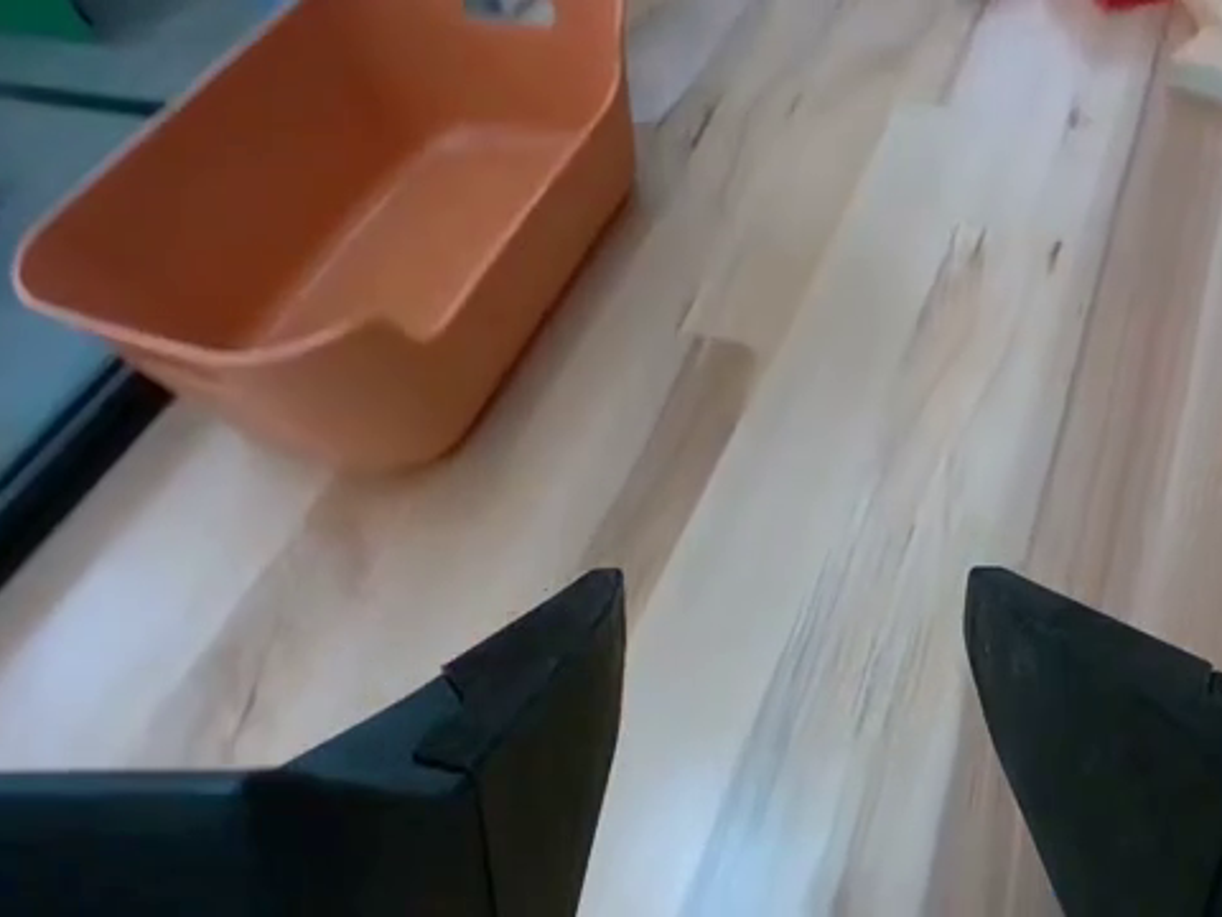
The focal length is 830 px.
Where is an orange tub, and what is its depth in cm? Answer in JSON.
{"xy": [316, 250], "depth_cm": 35.3}
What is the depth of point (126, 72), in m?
2.302
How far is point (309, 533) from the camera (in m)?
0.281
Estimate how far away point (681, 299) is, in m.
0.313
